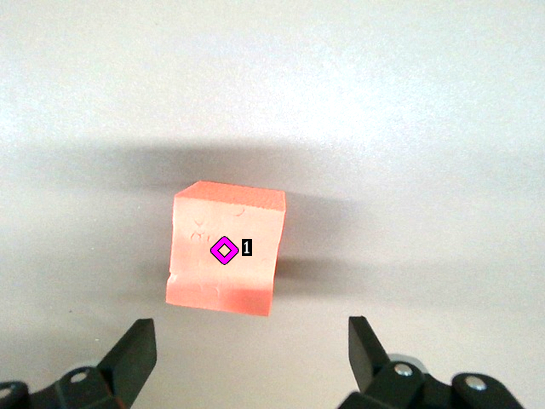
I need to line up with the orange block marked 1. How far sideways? left by 1.7cm
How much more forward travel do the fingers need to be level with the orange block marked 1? 2.2cm
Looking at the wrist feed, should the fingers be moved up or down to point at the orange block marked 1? up
